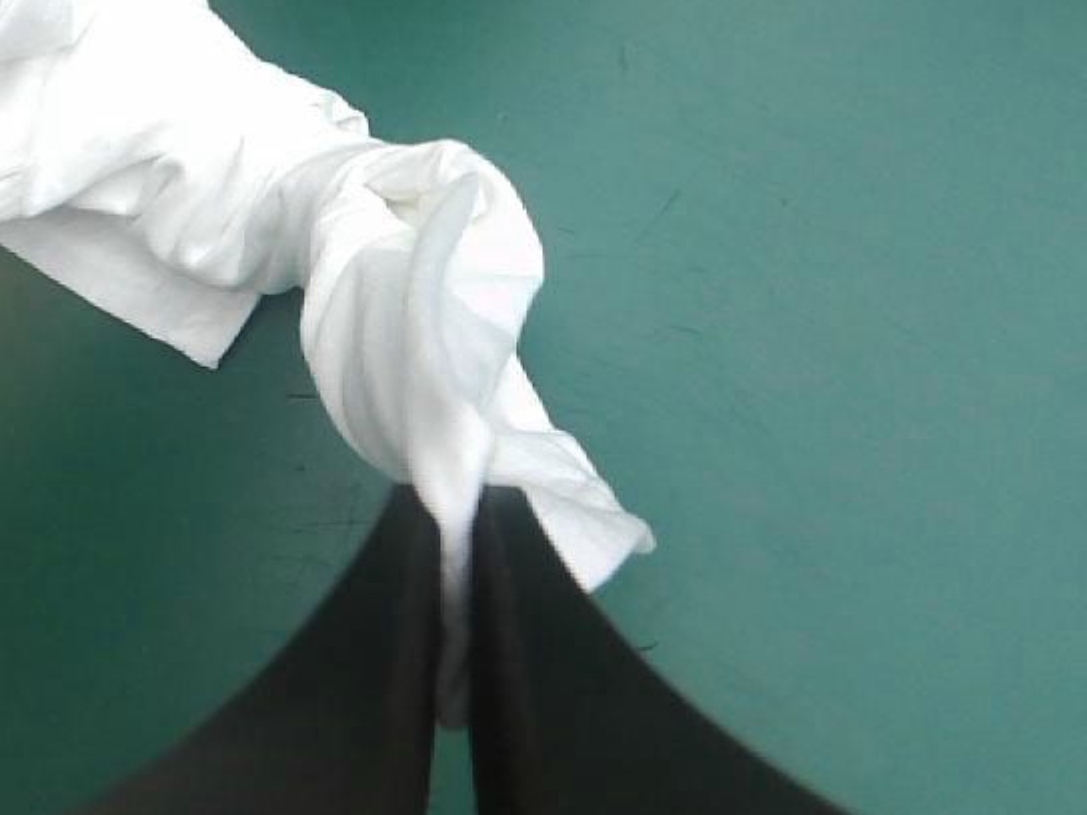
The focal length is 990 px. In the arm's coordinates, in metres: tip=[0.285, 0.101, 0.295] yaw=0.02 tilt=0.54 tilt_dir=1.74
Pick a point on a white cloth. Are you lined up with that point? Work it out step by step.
White cloth: at (13, 23)
Spot straight below the gripper: (498, 499)
Gap right in the image ≈ -0.116 m
Gap up in the image ≈ 0.114 m
Image right, in the arm's axes = (cos(yaw), sin(yaw)) = (cos(0.02), sin(0.02)) = (1.000, 0.020)
Image up, in the arm's axes = (-sin(yaw), cos(yaw)) = (-0.020, 1.000)
Move = gap right · image right + gap up · image up = -0.116 · (1.000, 0.020) + 0.114 · (-0.020, 1.000) = (-0.118, 0.112) m
New position = tip + move = (0.285, 0.101) + (-0.118, 0.112) = (0.167, 0.213) m
Length of the move = √((-0.118)² + 0.112²) = 0.163 m
Lined up (within 0.02 m)? 0.163 ≥ 0.02, so no
